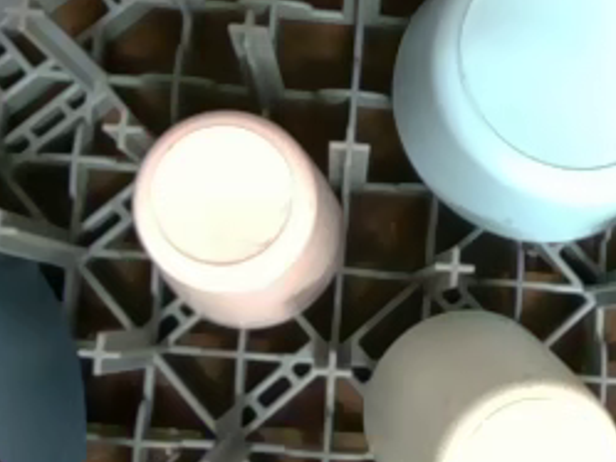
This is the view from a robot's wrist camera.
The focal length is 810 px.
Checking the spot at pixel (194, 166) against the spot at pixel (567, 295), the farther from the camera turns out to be the spot at pixel (567, 295).
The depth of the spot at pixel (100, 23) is 14.2 inches.
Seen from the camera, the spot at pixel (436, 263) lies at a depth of 12.5 inches.
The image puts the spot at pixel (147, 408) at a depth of 13.4 inches.
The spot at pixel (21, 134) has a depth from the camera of 14.0 inches.
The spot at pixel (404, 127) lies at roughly 12.2 inches from the camera.
